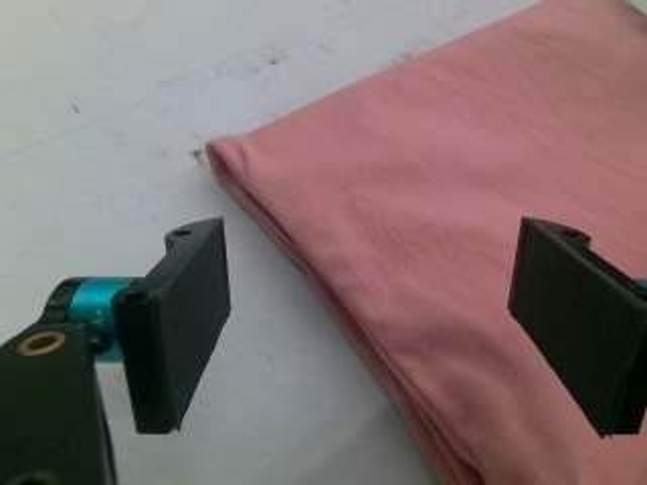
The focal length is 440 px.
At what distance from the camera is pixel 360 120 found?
194 millimetres

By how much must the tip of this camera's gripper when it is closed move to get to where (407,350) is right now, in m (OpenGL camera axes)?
(0.011, -0.022, -0.007)

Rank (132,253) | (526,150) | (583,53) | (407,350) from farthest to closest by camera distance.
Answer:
(583,53), (526,150), (132,253), (407,350)

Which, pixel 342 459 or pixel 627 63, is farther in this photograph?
pixel 627 63

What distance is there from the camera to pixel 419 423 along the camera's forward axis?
12.2 centimetres

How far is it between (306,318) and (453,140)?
0.359 ft

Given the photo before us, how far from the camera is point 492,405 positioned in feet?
0.354

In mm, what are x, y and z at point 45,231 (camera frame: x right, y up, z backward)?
(-95, 4, -151)

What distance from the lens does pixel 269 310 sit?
14.6 centimetres

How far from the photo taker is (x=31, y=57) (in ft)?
0.665

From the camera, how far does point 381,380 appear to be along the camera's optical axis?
0.136m

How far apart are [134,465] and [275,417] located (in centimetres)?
3.8

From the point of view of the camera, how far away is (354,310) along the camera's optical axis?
137 millimetres

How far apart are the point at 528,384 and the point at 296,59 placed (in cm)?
18.9

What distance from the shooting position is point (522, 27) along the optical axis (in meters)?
0.260

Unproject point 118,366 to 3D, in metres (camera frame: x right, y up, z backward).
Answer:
(-0.052, -0.031, -0.111)

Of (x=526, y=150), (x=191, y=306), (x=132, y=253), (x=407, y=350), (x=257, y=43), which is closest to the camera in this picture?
(x=191, y=306)

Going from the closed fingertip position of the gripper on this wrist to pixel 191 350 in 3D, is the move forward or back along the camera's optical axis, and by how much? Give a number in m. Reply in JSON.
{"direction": "back", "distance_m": 0.031}

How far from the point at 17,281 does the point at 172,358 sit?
0.097 metres

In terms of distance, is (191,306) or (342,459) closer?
(191,306)

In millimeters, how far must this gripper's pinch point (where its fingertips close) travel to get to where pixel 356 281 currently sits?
25

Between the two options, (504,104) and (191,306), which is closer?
(191,306)

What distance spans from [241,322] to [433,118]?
131mm

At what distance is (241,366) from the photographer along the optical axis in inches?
5.26

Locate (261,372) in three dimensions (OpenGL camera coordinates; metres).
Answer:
(-0.019, -0.040, -0.133)

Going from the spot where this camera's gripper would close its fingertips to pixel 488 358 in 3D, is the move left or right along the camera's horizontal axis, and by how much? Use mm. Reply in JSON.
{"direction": "right", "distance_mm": 34}

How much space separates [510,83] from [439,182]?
93 millimetres
